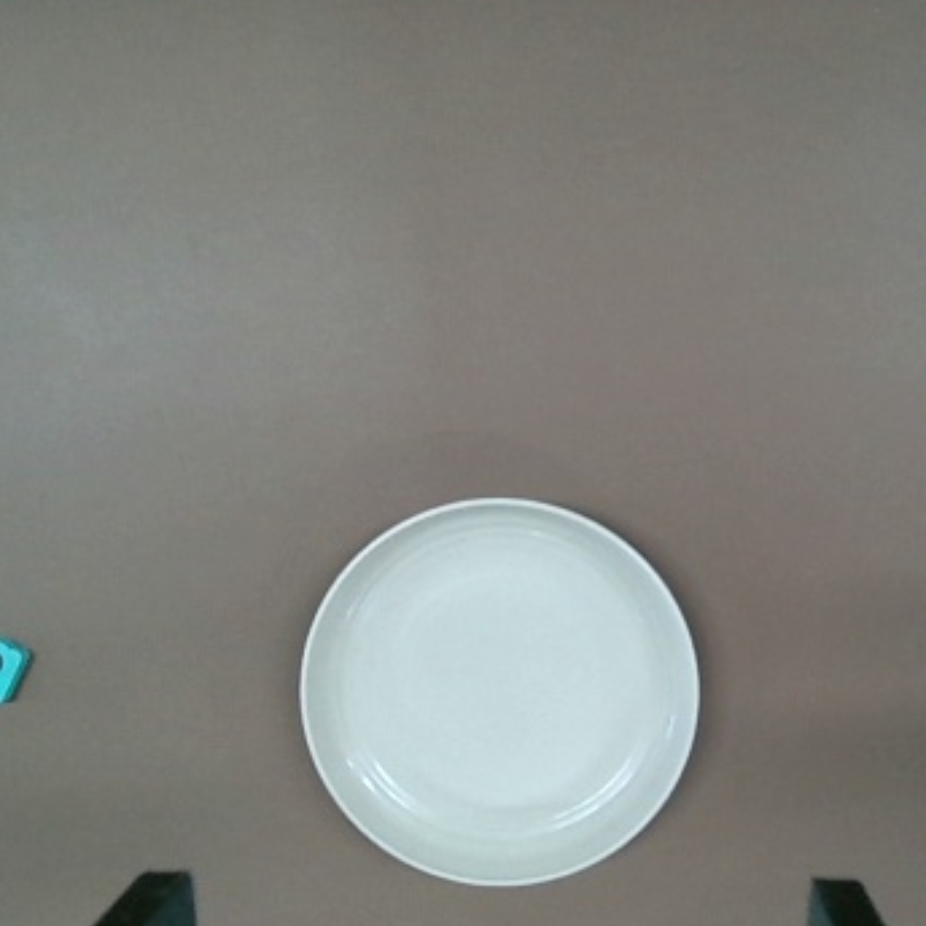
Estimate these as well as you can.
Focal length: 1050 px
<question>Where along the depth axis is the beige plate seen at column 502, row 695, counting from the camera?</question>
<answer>53.9 centimetres.</answer>
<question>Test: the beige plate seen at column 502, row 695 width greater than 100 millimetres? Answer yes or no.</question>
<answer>Yes.</answer>
